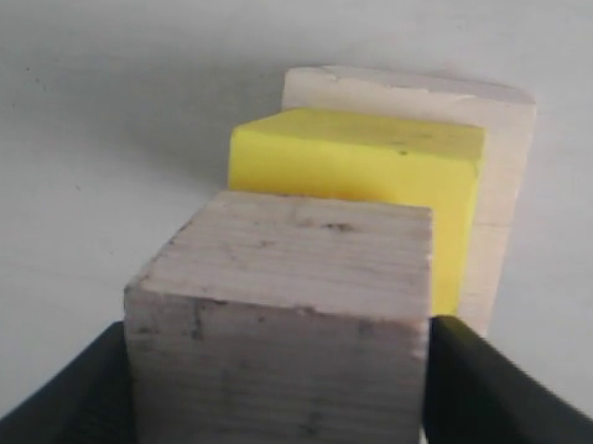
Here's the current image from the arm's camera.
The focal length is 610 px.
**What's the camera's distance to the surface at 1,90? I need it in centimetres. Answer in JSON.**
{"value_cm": 34.4}

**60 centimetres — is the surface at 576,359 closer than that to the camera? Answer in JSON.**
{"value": true}

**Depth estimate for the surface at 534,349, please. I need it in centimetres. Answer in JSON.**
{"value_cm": 28.4}

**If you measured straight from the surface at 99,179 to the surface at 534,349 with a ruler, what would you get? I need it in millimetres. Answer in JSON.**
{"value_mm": 238}

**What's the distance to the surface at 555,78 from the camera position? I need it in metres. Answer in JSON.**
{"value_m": 0.252}

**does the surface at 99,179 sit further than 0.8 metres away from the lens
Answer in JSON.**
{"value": false}

